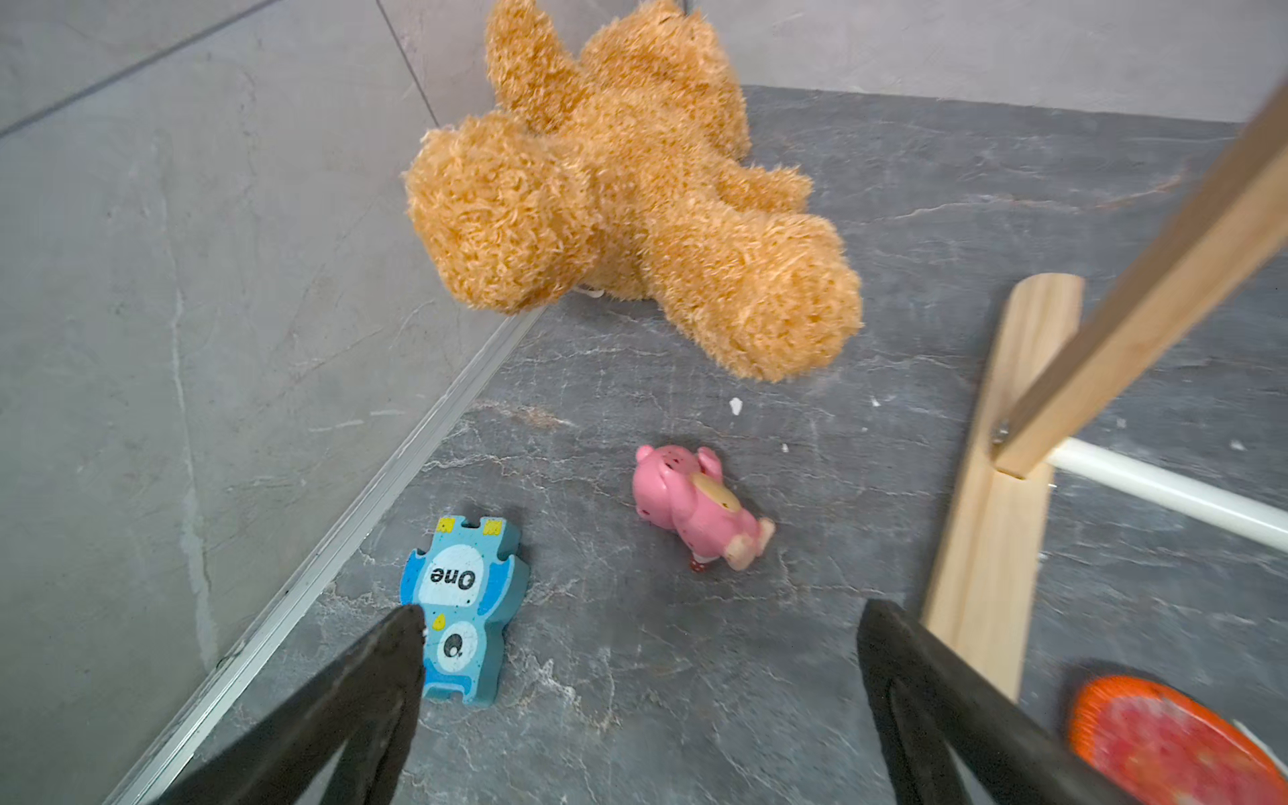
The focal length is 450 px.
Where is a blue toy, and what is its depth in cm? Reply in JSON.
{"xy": [467, 579], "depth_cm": 20.4}
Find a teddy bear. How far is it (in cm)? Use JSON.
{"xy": [592, 188], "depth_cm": 19.7}
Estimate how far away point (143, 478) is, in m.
0.206
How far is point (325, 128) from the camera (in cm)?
23.0
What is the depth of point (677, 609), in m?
0.199
